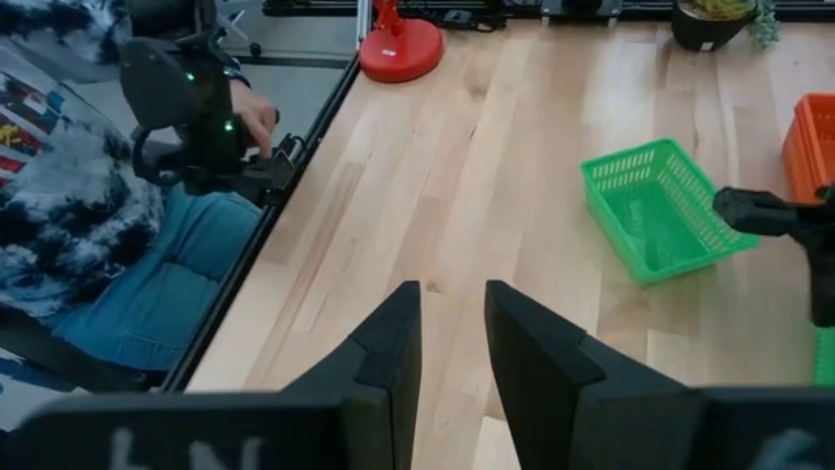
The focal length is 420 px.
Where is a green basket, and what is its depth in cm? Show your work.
Location: (650, 191)
Endpoints: (627, 150), (700, 266)
Size in the image = √((700 - 627)² + (266 - 150)²) = 137 px
True size ≈ 15.0 cm
Depth = focal length · true size / size in the image = 420 · 15.0 / 137 = 46.0 cm
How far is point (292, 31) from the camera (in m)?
2.387
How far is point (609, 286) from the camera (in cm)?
45.5
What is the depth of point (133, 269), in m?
0.700
